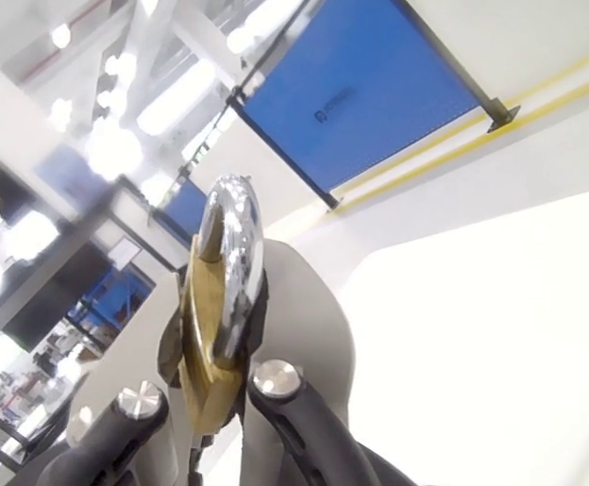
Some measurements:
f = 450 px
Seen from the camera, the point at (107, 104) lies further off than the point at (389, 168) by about 2.20 m.
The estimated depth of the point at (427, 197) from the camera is 2.46 m.
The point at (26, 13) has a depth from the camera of 3.59 m.
